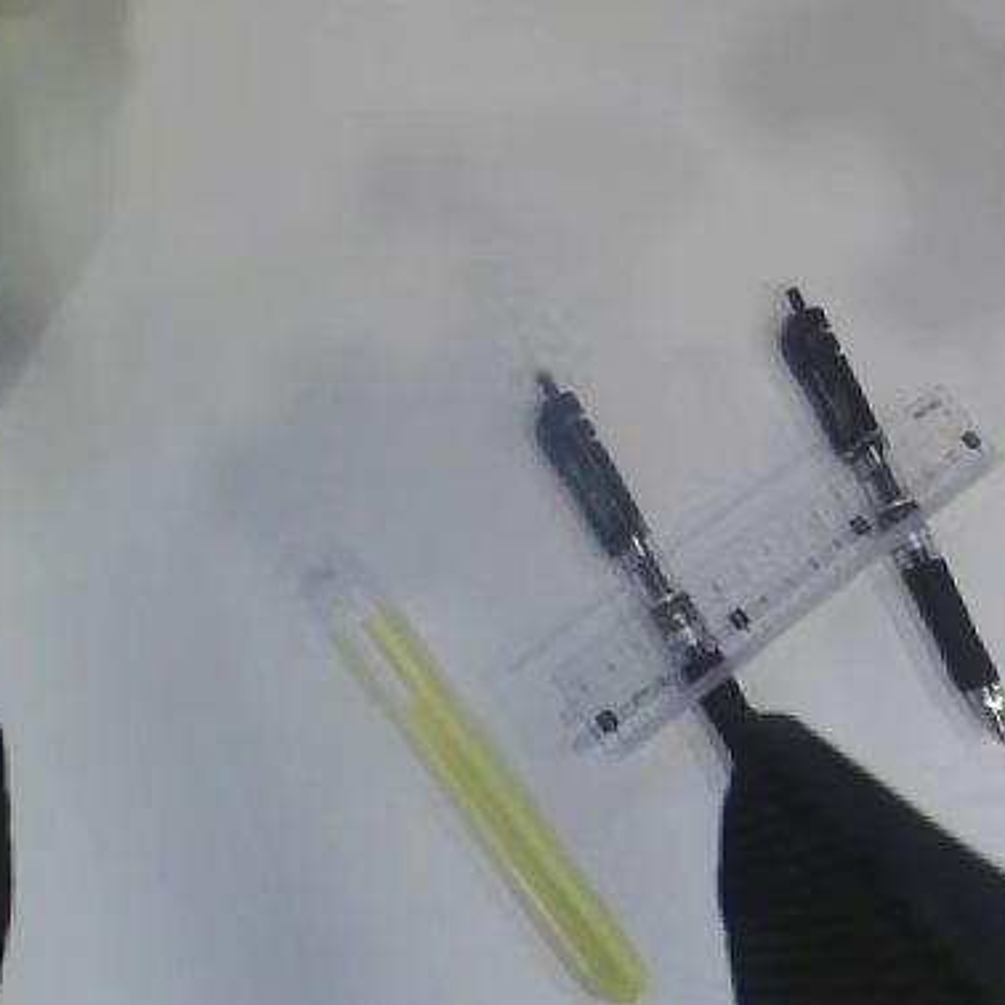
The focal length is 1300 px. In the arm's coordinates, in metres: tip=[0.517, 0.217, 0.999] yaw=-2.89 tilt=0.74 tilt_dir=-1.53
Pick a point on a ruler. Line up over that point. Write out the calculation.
Ruler: at (599, 676)
Where the gripper would land: (185, 894)
Gap right in the picture ≈ 0.110 m
Gap up in the picture ≈ 0.058 m
Picture right, in the arm's axes = (cos(yaw), sin(yaw)) = (cos(-2.89), sin(-2.89)) = (-0.969, -0.249)
Picture up, in the arm's axes = (-sin(yaw), cos(yaw)) = (0.249, -0.969)
Move = gap right × picture right + gap up × picture up = 0.110 × (-0.969, -0.249) + 0.058 × (0.249, -0.969) = (-0.092, -0.084) m
Goal = tip + move = (0.517, 0.217) + (-0.092, -0.084) = (0.425, 0.133) m
Distance to move = √((-0.092)² + (-0.084)²) = 0.125 m
Lined up already (within 0.02 m)? 0.125 ≥ 0.02, so no
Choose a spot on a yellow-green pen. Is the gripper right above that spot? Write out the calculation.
Yellow-green pen: at (376, 642)
Where the gripper would land: (185, 894)
Gap right in the picture ≈ 0.047 m
Gap up in the picture ≈ 0.064 m
Picture right, in the arm's axes = (cos(yaw), sin(yaw)) = (cos(-2.89), sin(-2.89)) = (-0.969, -0.249)
Picture up, in the arm's axes = (-sin(yaw), cos(yaw)) = (0.249, -0.969)
Move = gap right × picture right + gap up × picture up = 0.047 × (-0.969, -0.249) + 0.064 × (0.249, -0.969) = (-0.030, -0.074) m
Goal = tip + move = (0.517, 0.217) + (-0.030, -0.074) = (0.487, 0.143) m
Distance to move = √((-0.030)² + (-0.074)²) = 0.080 m
Lined up (within 0.02 m)? 0.080 ≥ 0.02, so no
